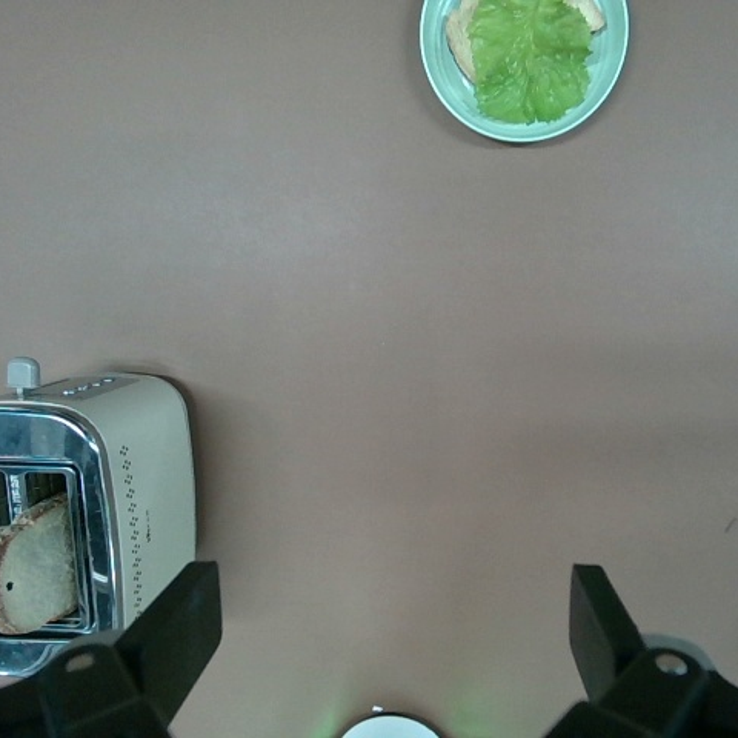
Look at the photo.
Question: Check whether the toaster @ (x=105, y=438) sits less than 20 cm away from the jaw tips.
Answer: No

